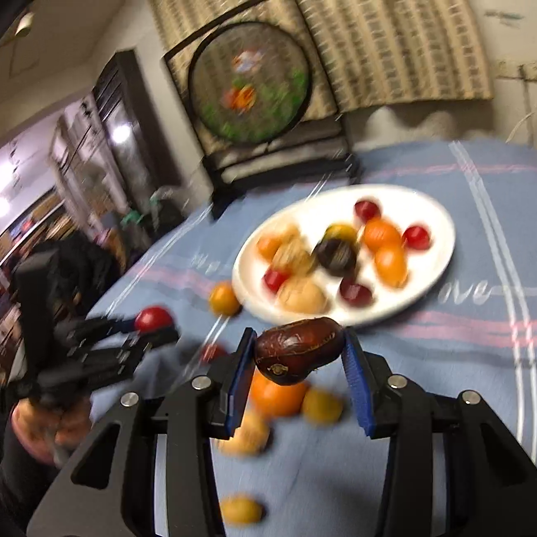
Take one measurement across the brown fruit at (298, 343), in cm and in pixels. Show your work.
Actual span: about 2.4 cm
Endpoints: (293, 322), (307, 376)
Span in the image = sqrt((307 - 293)^2 + (376 - 322)^2) = 56 px
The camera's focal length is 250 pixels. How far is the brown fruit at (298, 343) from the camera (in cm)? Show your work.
Depth = focal length * actual span / span in the image = 250 * 2.4 / 56 = 10.7 cm
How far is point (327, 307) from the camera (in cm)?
24.4
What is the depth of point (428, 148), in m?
0.48
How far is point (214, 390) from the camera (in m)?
0.07
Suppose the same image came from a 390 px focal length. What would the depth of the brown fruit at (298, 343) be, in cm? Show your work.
Depth = focal length * actual span / span in the image = 390 * 2.4 / 56 = 16.7 cm
